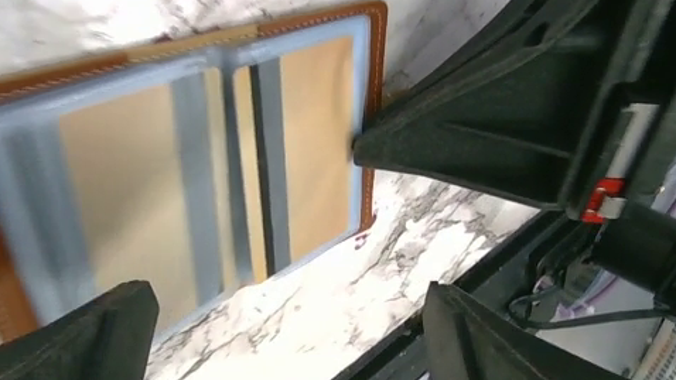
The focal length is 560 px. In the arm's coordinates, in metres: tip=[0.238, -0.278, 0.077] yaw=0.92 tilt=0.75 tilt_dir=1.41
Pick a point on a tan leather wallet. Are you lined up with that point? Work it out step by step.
Tan leather wallet: pixel (184, 165)
Spot straight below the gripper: (189, 216)
Offset right in the picture ~ 0.001 m
Offset up in the picture ~ 0.018 m
Picture right, in the arm's axes = (cos(yaw), sin(yaw)) = (cos(0.92), sin(0.92)) = (0.606, 0.796)
Picture up, in the arm's axes = (-sin(yaw), cos(yaw)) = (-0.796, 0.606)
Move = offset right * picture right + offset up * picture up = 0.001 * (0.606, 0.796) + 0.018 * (-0.796, 0.606) = (-0.014, 0.012) m
New position = tip + move = (0.238, -0.278) + (-0.014, 0.012) = (0.224, -0.266) m
Distance to move = sqrt((-0.014)**2 + 0.012**2) = 0.018 m
Lined up (within 0.02 m)? 0.018 < 0.02, so yes
